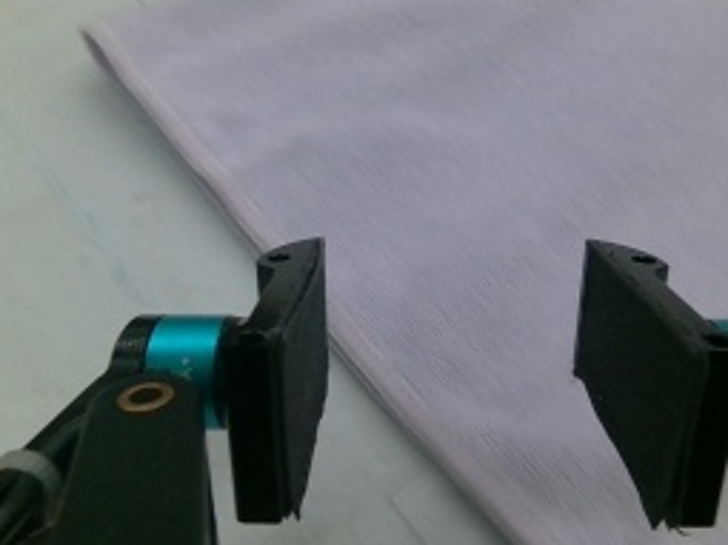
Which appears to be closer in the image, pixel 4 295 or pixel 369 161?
pixel 4 295

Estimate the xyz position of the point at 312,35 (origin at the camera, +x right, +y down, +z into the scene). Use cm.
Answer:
(-2.0, -9.2, 23.9)

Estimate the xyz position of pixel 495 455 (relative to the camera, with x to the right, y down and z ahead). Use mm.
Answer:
(32, 45, 151)

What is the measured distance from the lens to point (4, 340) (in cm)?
17.1

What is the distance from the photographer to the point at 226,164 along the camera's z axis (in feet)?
0.670

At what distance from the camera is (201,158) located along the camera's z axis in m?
0.205

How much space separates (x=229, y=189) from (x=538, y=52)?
0.415ft

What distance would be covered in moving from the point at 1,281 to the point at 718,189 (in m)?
0.219

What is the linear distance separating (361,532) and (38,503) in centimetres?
9.1

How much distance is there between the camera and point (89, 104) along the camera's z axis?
0.221 metres

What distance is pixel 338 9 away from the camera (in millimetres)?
248

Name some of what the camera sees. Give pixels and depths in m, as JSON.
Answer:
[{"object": "towel", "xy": [643, 132], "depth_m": 0.206}]

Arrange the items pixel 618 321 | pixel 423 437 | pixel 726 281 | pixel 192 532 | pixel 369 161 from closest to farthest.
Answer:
pixel 192 532 → pixel 618 321 → pixel 423 437 → pixel 726 281 → pixel 369 161

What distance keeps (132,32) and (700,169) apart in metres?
0.214

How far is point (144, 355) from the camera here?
80 mm

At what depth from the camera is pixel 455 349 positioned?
0.166 meters

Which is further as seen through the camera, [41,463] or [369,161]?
[369,161]

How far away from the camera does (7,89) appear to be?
0.226m
